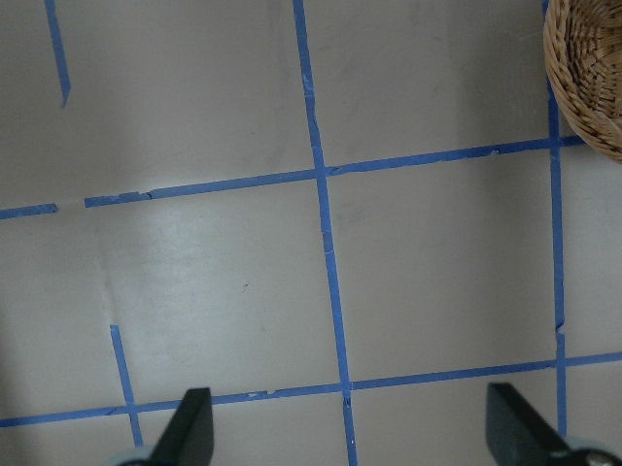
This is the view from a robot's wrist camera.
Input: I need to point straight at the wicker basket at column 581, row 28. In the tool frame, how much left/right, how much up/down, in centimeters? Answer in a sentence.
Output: The in-plane displacement from the gripper axis to the wicker basket at column 581, row 28 amounts to 24.0 centimeters right and 22.0 centimeters up.
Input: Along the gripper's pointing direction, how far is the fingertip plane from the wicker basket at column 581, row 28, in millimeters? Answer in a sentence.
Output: The remaining forward travel before the fingers are even with the wicker basket at column 581, row 28 is 290 millimeters.
